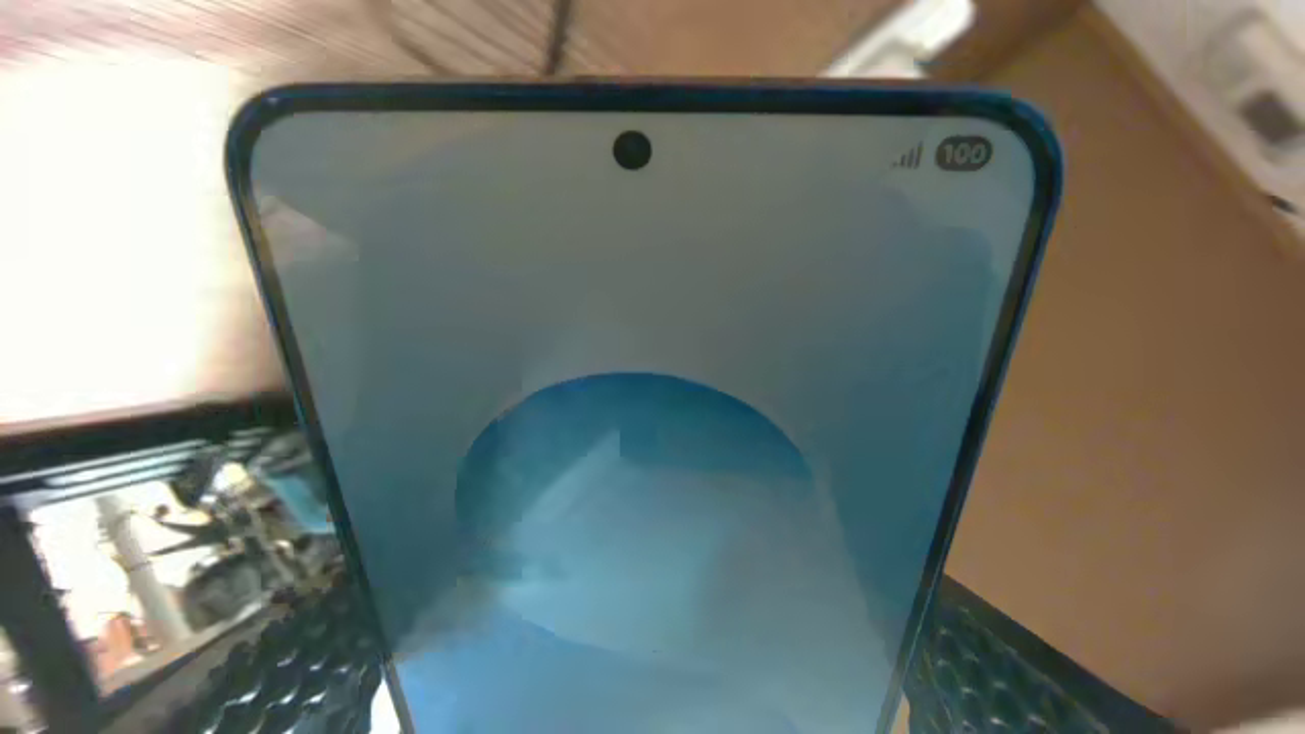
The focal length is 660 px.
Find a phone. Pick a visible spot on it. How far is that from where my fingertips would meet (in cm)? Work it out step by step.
Where the fingertips would meet: at (647, 602), depth ≈ 9.5 cm
Phone: at (645, 298), depth ≈ 6.7 cm
Forward = object depth - fingertip depth = 6.7 - 9.5 = -2.8 cm
Right of the fingertips ≈ 0.0 cm
Down from the fingertips ≈ -4.1 cm
Distance = √(forward² + right² + down²) = √((-2.8)² + 0.0² + (-4.1)²) = 5.0 cm
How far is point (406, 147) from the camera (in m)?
0.06
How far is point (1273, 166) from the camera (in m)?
0.69
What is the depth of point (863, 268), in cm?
6.4
